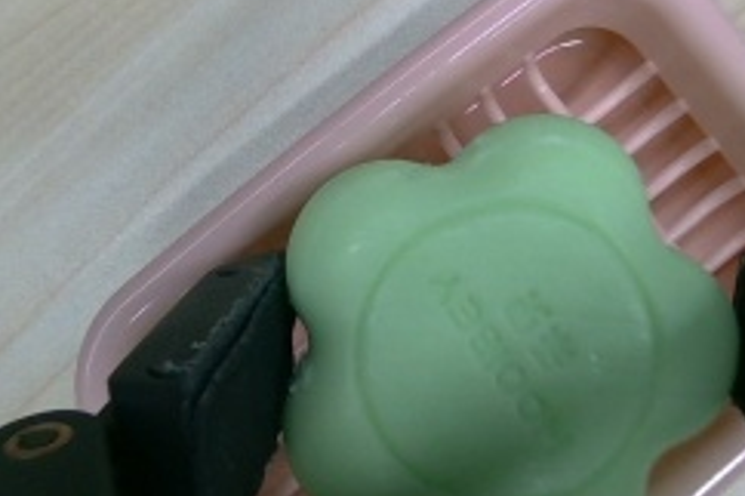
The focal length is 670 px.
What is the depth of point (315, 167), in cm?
10.7
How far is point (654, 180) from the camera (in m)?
0.125
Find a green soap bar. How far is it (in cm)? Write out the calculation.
Position in the image: (521, 352)
Edge pixels: (312, 349), (734, 349)
Span in pixels = 734 − 312 = 422 px
Physical span ≈ 4.9 cm
Distance = focal length × physical span ÷ span in pixels = 670 × 4.9 ÷ 422 = 7.8 cm
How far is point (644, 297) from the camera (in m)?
0.073
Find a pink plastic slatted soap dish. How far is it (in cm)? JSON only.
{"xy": [598, 41], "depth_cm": 12.0}
